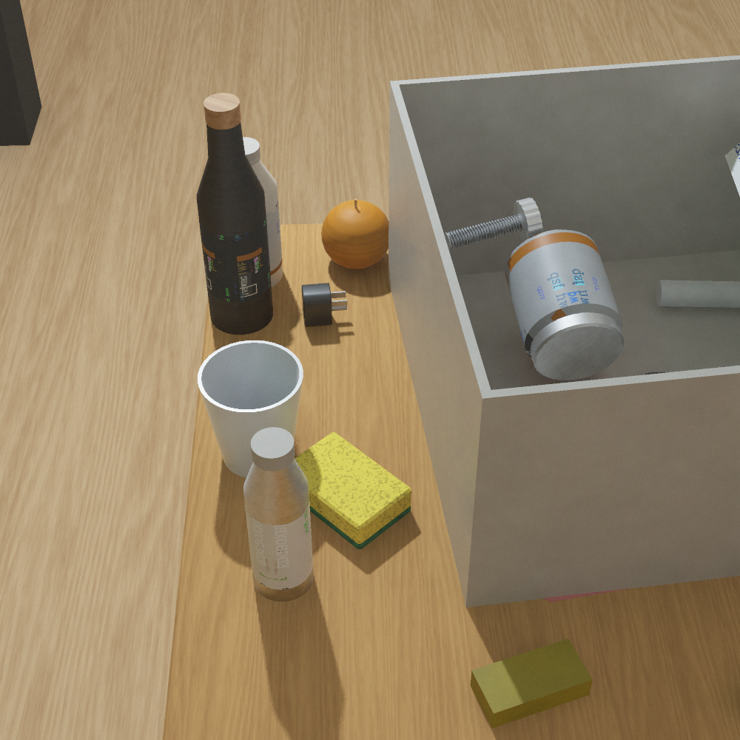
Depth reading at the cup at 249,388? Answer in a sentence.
It's about 106.1 cm away.

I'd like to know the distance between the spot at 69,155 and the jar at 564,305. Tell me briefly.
Around 229.3 cm.

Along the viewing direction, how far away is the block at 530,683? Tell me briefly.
Approximately 87.9 cm.

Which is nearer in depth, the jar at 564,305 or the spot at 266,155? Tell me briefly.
The jar at 564,305, I think.

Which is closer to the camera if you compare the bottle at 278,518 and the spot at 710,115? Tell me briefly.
Should be the bottle at 278,518.

